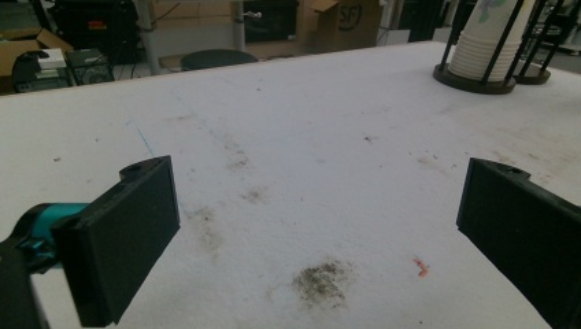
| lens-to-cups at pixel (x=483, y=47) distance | 380 millimetres |
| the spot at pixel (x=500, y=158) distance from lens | 256 millimetres |
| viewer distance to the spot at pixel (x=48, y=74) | 1154 millimetres |
